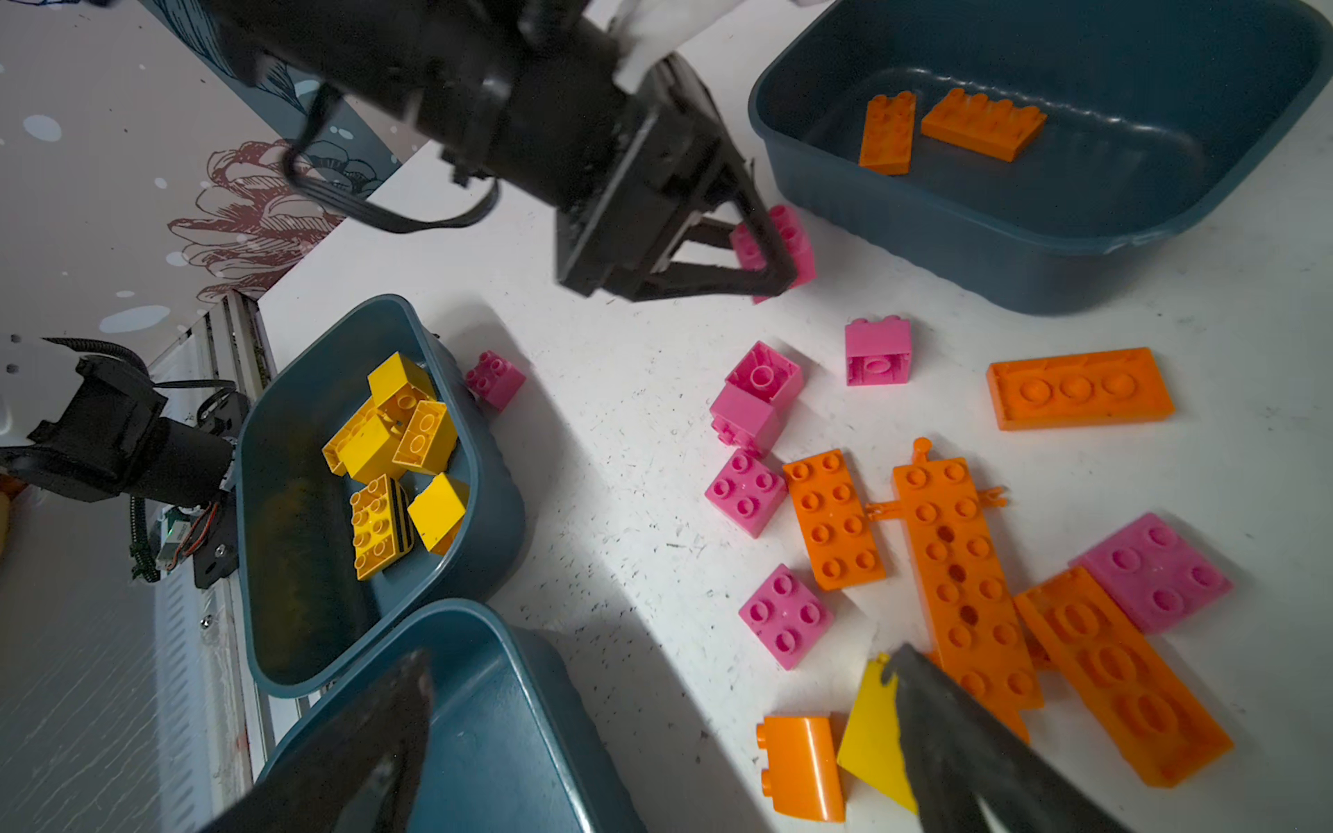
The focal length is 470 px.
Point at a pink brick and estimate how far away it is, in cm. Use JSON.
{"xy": [747, 490], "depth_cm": 24.8}
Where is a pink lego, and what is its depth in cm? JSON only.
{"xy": [1150, 570], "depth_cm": 17.9}
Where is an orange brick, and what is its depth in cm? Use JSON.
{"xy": [1168, 736], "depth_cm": 16.2}
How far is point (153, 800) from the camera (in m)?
0.316
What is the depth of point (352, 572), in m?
0.338
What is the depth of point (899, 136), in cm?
31.9
